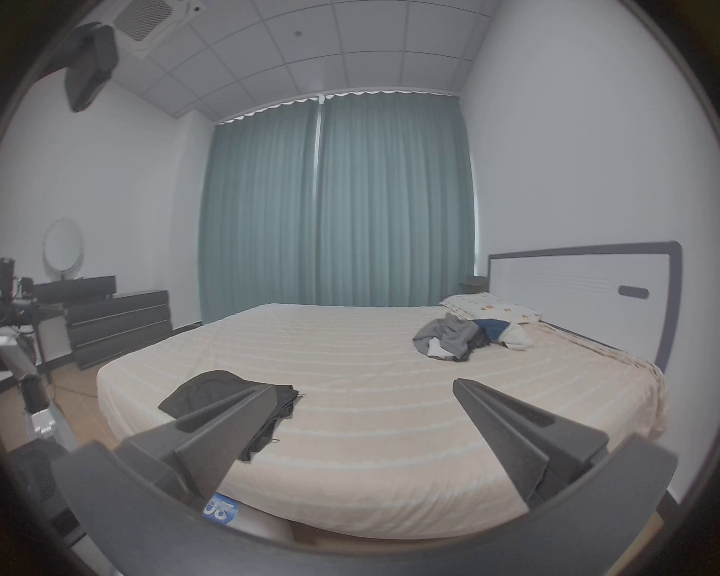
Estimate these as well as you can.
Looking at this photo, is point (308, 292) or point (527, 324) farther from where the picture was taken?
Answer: point (308, 292)
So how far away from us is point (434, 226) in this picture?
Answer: approximately 182 cm
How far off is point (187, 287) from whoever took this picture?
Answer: approximately 191 cm
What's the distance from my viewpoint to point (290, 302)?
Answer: approximately 202 cm
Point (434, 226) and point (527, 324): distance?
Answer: approximately 126 cm
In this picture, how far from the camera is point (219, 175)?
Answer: approximately 196 cm
